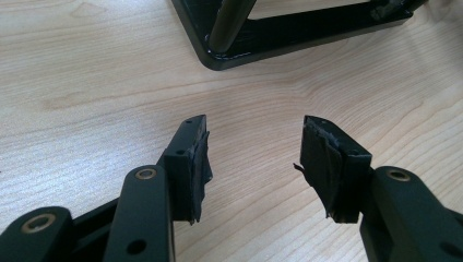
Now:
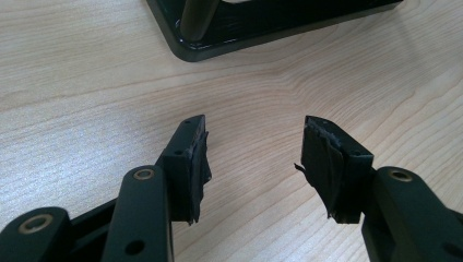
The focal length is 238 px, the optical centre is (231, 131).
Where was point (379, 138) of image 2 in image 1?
[387, 144]
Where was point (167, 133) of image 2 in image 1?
hidden
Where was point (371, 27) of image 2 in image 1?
[381, 41]
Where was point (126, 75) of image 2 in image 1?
[161, 81]
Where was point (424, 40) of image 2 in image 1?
[432, 54]
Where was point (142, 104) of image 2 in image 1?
[175, 105]
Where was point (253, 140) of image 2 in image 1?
[270, 140]
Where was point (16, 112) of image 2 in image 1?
[75, 109]
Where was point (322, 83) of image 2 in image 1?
[333, 92]
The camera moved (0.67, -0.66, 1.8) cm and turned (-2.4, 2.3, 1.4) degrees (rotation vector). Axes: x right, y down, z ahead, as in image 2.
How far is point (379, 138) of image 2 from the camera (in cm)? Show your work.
Same point in image 1: (387, 144)
Lens distortion: small
With the camera's turn undone = (387, 144) rotated by (2.4, -2.3, -1.4) degrees = (374, 130)
Shift in y = 130 - 138 = -8 px, too small to triangulate
Depth by eye ~ 19.3 cm
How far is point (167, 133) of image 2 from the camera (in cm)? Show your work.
Same point in image 1: hidden, so can't triangulate
Depth by eye ~ 13.1 cm
